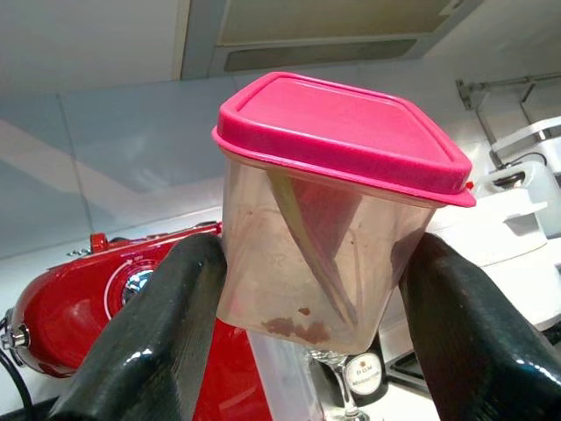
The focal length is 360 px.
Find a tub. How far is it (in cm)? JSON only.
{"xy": [337, 210], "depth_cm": 8.1}
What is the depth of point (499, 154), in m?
0.828
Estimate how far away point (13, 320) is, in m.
0.315
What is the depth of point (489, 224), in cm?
44.5
